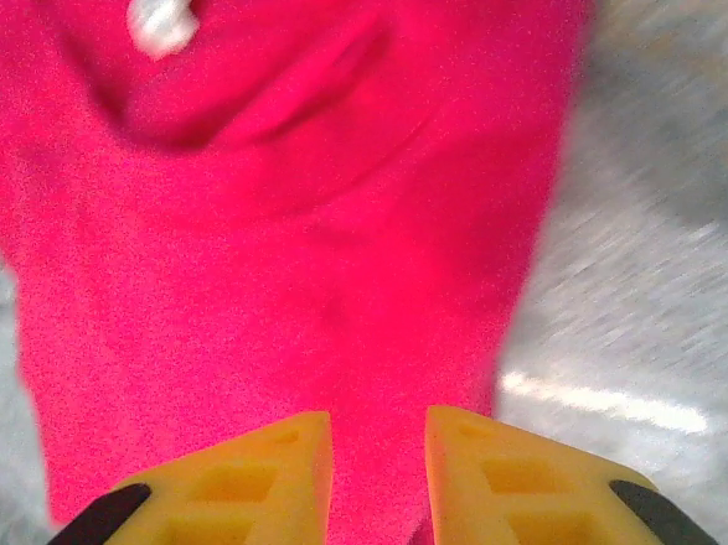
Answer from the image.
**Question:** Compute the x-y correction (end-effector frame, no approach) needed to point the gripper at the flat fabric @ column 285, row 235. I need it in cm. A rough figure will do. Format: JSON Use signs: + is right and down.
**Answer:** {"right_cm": -3, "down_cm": -1}

